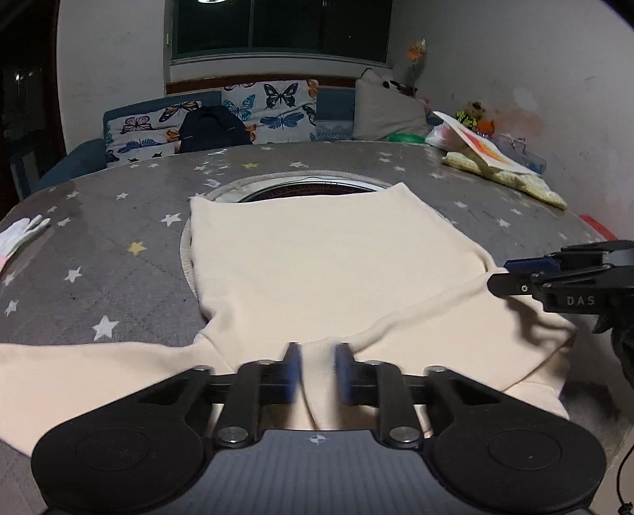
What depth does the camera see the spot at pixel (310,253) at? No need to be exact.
That's 26 centimeters.
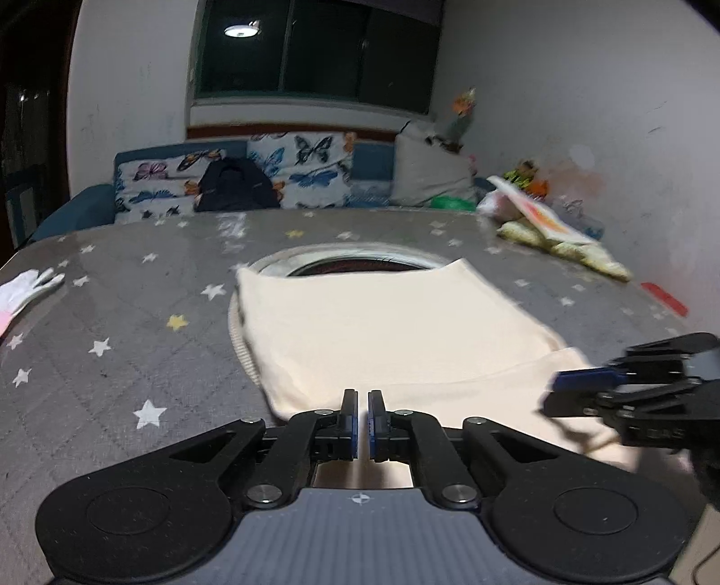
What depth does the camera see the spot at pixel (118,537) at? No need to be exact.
That's 4 centimeters.
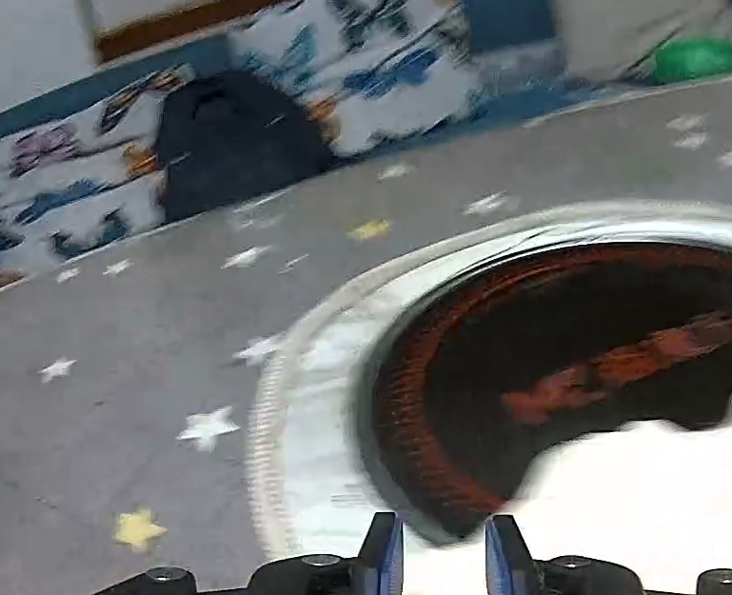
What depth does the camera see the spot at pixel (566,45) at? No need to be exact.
That's 186 centimeters.
